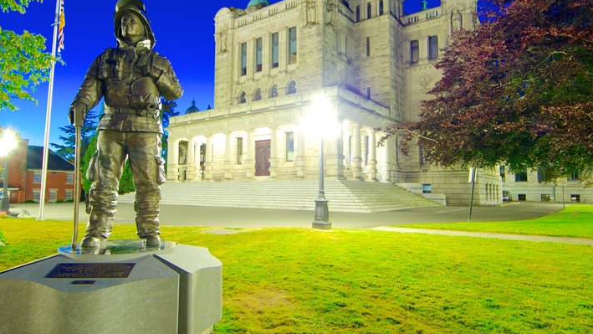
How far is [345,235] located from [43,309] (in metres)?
7.93

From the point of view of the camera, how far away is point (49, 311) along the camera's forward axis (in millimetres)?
2914

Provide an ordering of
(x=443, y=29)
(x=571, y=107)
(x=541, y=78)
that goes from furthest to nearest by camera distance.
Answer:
(x=443, y=29) > (x=541, y=78) > (x=571, y=107)

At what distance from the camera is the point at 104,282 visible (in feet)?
9.71

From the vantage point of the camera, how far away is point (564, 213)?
20106 millimetres

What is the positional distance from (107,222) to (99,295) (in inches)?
63.7

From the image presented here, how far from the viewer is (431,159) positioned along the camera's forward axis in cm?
1739

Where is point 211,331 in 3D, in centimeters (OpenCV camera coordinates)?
(-81, 160, 368)

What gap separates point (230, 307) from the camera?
4.31 metres

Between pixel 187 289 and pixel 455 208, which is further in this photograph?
pixel 455 208

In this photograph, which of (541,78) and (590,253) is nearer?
(590,253)

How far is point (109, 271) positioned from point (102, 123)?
75.3 inches

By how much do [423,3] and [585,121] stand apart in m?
41.2

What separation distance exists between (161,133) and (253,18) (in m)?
42.1

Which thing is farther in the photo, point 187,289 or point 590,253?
point 590,253

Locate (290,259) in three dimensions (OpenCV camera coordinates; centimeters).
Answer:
(-7, 171, 689)

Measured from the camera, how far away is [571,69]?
38.6 feet

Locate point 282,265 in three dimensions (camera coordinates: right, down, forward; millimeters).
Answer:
(-210, 1689, 6343)

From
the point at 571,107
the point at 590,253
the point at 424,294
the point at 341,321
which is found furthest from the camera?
the point at 571,107

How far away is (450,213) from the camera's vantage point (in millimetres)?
19859

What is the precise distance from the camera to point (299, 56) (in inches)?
1501

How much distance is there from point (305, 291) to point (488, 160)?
15.1 m

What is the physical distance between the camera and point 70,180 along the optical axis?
44.9 meters
